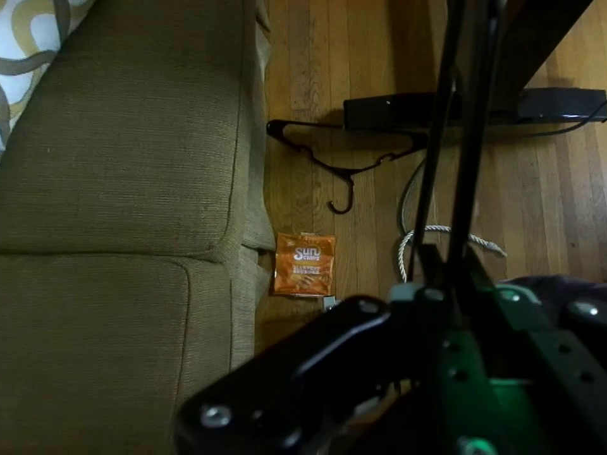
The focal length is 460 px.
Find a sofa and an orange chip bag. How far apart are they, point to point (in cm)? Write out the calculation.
Sofa: at (109, 189), depth ≈ 68.5 cm
Orange chip bag: at (305, 265), depth ≈ 115.9 cm
Offset in the image plane ≈ 27.6 cm
Depth offset = 115.9 - 68.5 = 47.4 cm
Total distance = sqrt(offset in the image plane^2 + depth offset^2) = sqrt(27.6^2 + 47.4^2) = 54.8 cm
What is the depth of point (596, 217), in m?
1.222
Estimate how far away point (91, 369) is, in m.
0.647
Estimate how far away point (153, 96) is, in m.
0.709
